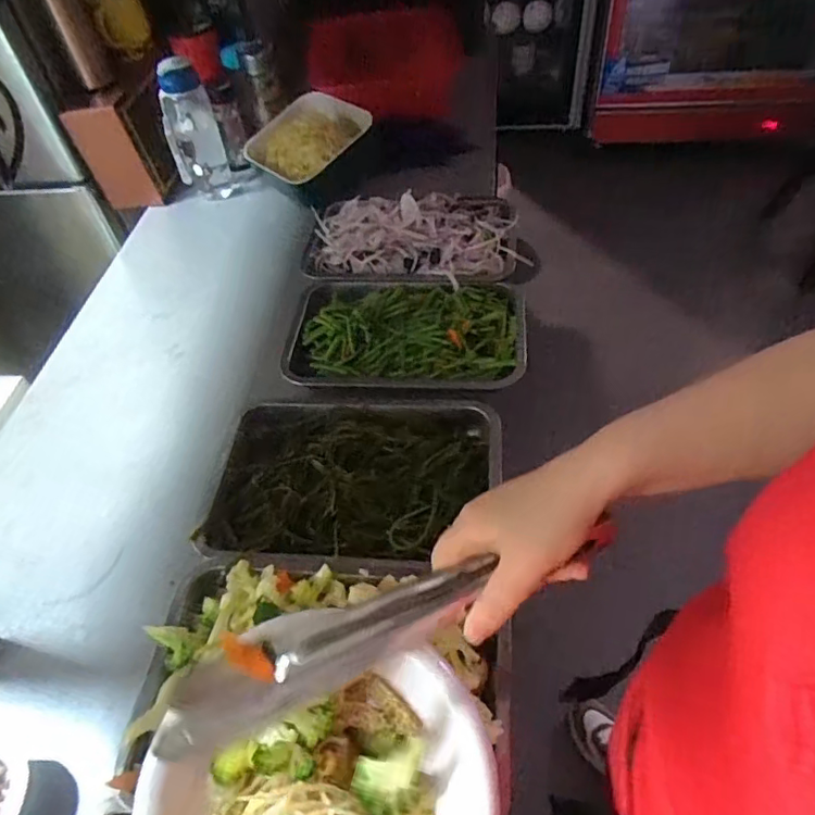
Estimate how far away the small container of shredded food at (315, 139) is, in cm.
98.4
